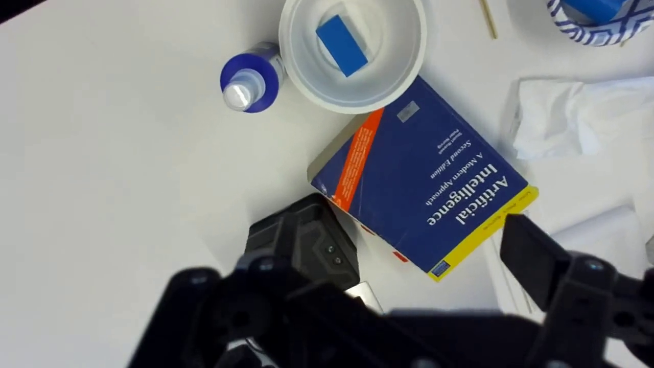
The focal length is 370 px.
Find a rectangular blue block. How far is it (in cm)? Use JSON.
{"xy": [342, 46], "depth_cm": 42.8}
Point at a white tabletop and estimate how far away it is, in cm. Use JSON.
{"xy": [127, 168], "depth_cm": 51.6}
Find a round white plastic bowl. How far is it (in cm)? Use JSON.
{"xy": [394, 76], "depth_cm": 43.6}
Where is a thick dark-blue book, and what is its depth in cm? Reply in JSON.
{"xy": [424, 168], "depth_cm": 48.2}
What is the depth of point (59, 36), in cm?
44.2
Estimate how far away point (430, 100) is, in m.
0.45
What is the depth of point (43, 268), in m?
0.58
